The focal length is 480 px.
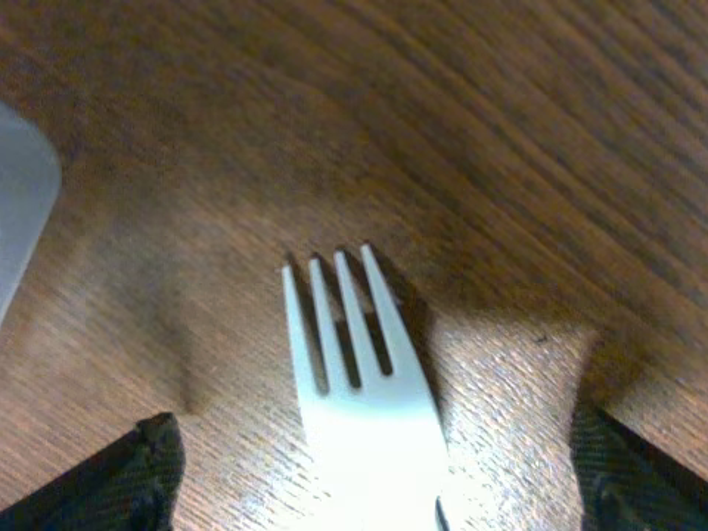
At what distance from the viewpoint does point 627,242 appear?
0.284 ft

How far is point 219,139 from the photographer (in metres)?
0.09

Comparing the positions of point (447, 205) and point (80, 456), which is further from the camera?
point (80, 456)

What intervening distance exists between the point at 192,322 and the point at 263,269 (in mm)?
20

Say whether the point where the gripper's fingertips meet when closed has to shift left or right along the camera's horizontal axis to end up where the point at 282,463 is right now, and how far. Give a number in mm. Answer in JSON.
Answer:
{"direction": "left", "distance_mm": 18}

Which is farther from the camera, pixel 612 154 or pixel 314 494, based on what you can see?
pixel 314 494

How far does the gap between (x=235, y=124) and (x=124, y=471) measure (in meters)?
0.06

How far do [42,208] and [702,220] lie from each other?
126 millimetres

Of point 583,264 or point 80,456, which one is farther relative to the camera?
point 80,456

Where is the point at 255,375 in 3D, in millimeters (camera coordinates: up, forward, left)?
(-23, 102, 21)

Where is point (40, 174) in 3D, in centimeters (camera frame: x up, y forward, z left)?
(1.8, 9.5, 6.2)

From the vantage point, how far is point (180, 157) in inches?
3.61

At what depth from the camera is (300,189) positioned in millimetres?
91

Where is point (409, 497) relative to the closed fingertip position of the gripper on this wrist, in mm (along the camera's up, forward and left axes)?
(-12, 1, -9)

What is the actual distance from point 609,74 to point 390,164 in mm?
40

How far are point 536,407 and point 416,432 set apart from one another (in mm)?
27

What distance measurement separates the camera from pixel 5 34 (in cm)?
8.9

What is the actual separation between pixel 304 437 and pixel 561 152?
0.08m

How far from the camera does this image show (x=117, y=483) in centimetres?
6.9

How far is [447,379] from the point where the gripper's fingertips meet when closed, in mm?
21

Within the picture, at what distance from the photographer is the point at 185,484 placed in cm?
8.8

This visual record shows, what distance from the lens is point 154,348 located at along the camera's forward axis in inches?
4.04

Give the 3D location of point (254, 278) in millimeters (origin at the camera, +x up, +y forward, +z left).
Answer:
(-2, 96, 20)

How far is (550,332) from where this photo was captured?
0.09 m
